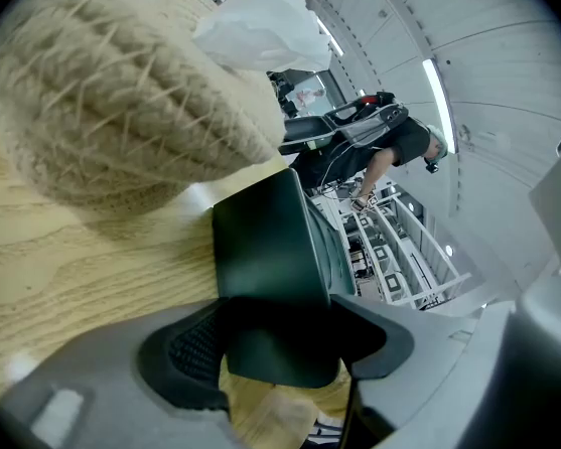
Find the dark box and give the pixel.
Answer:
(269, 264)

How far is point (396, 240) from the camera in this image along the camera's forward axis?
199.2 cm

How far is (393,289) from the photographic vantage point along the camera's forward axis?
1541 mm

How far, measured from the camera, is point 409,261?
1643 millimetres

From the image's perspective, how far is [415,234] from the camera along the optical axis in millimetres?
2187

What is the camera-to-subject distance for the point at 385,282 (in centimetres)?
164.0

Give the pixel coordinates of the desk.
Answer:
(50, 282)

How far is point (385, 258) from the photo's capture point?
1.868 meters
